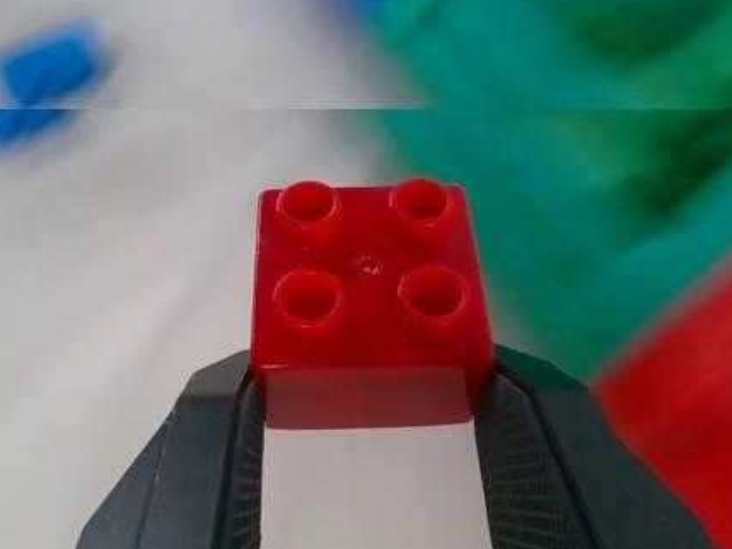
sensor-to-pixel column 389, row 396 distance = 0.092 m.
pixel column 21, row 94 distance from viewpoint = 0.240 m.
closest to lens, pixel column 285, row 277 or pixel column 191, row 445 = Pixel column 191, row 445.
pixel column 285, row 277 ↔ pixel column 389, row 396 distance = 0.022 m.
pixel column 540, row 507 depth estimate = 0.069 m.
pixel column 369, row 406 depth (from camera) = 0.096 m.
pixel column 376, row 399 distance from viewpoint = 0.093 m.
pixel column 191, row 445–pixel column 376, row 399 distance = 0.031 m.
